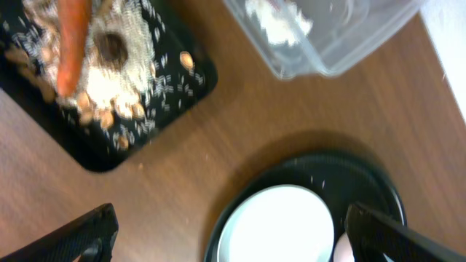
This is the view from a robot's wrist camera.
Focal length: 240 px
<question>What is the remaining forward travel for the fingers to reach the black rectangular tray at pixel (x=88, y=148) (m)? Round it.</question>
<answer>about 0.18 meters</answer>
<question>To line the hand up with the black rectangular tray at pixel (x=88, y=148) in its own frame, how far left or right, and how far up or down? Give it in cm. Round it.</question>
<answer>left: 18 centimeters; down: 7 centimeters</answer>
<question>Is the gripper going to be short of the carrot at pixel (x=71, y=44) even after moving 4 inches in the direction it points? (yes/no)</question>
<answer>yes</answer>
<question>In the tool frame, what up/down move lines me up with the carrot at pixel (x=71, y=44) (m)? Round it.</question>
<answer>up: 0.05 meters</answer>
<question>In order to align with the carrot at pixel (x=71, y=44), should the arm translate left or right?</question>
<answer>left</answer>
